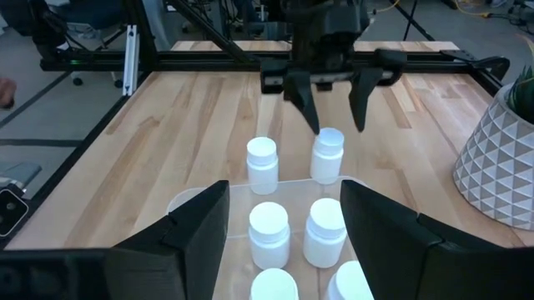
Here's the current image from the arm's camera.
### Suppose both were swapped for identical balls at the same spots. Which ball would appear larger, the small white pill bottle at (262, 157) or the cap at (273, 287)? Format: JSON
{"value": "the cap"}

### To drag a selection box from the center of the small white pill bottle at (262, 157) to the center of the cap at (273, 287) in top-origin pixel coordinates, would the y displacement be negative or positive? Format: JSON
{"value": "positive"}

### Reading the photo as a north-up map, which of the small white pill bottle at (262, 157) or the cap at (273, 287) would you reach first when walking in from its southern edge? Format: JSON
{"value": "the cap"}

